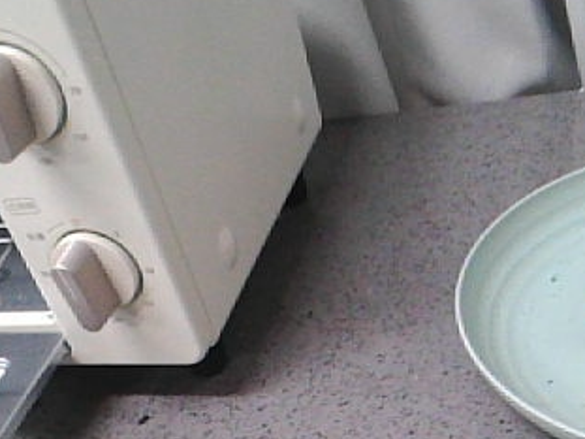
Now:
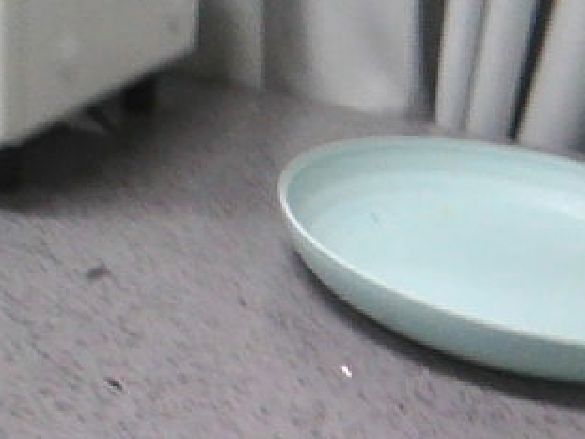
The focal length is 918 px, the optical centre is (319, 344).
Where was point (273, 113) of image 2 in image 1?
[416, 143]
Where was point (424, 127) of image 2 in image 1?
[572, 98]
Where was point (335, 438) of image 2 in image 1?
out of view
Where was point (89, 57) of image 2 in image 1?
[245, 226]
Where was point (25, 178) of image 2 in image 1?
[227, 344]
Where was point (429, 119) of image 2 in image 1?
[575, 78]
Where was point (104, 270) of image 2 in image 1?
out of view
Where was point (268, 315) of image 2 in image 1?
out of view
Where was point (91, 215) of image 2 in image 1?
[295, 374]
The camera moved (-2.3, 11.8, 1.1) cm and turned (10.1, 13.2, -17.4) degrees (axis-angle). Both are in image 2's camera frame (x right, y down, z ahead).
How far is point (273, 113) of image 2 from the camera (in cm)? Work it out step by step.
In image 1: (416, 143)
Lens distortion: small
Corrected for the turn = (416, 143) rotated by (-10.1, -13.2, 17.4) degrees = (237, 312)
Parallax in y = 312 - 113 = 199 px
Pixels from centre = 312 - 344 = -32 px
Depth = (focal length · move down - pixels from centre · move ahead) / parallax = (918 · 11.8 - (-32) · 1.1) / 199 = (10832.4 - (-35.2)) / 199 = 10867.6 / 199 = 54.6 cm
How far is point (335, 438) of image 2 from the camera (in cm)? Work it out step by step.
In image 1: out of view, so can't triangulate
Depth ≈ 26.9 cm
